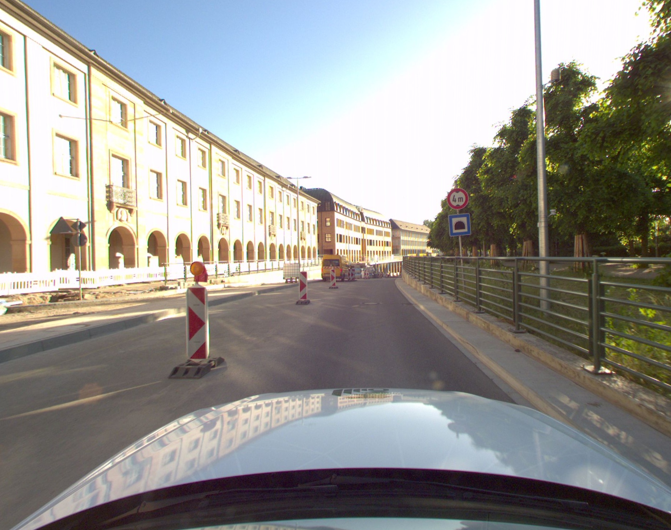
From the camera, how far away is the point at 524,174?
1675 cm

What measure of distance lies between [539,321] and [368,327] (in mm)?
3517

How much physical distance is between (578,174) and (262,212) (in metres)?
39.0

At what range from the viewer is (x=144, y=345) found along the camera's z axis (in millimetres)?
6584

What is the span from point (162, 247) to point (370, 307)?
2194cm

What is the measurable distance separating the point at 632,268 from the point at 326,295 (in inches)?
751

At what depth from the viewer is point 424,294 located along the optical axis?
1442cm

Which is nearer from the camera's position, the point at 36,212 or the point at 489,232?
the point at 36,212

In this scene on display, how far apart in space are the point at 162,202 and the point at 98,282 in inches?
342

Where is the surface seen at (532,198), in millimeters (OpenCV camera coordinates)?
(9017, -2979, 15325)

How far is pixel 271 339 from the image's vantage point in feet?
22.7

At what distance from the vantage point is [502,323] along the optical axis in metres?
6.29

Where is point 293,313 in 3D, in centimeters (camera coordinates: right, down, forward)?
(-121, 141, 1038)

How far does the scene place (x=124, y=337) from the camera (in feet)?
23.9

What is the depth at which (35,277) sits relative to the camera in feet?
57.4

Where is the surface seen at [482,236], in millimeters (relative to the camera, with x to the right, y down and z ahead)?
(12725, -2444, 29417)

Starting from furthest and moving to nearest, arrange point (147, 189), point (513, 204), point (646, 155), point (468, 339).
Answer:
point (147, 189) → point (513, 204) → point (646, 155) → point (468, 339)

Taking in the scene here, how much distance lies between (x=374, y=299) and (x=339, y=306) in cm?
261

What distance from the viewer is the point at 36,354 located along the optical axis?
6.11 metres

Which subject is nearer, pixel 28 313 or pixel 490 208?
pixel 28 313

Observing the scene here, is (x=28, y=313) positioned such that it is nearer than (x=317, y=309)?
No

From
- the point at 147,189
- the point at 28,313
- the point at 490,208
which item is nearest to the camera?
the point at 28,313

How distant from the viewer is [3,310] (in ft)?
39.2
